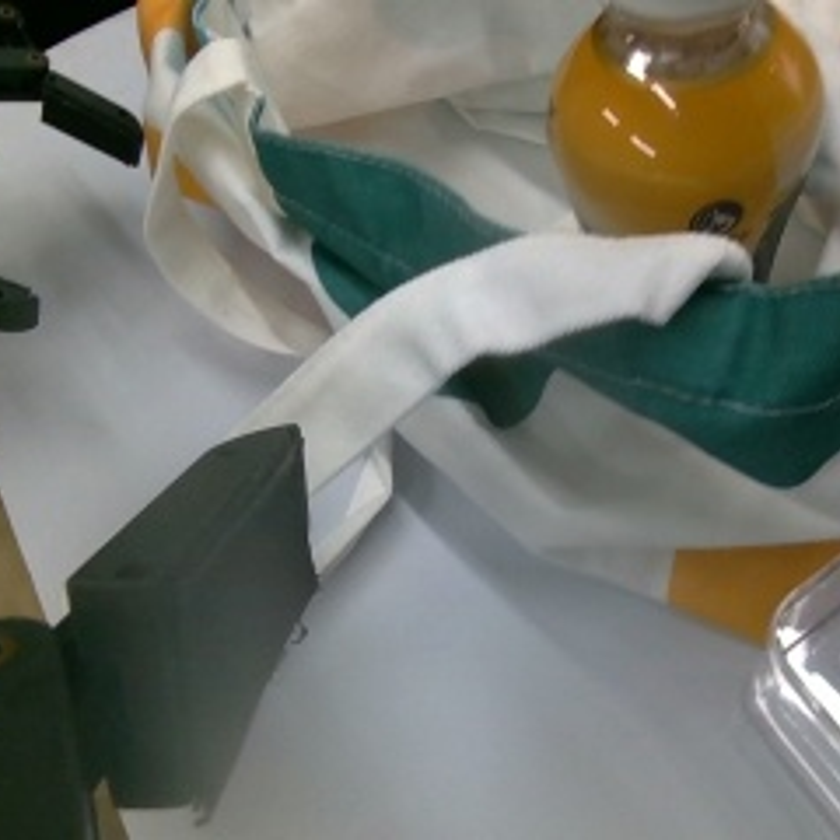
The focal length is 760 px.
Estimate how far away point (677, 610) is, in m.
0.234
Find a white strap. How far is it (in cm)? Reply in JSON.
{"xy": [481, 330], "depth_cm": 14.2}
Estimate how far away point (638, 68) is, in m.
0.144
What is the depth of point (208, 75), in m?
0.222
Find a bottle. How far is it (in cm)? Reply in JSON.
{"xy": [680, 106], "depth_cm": 14.4}
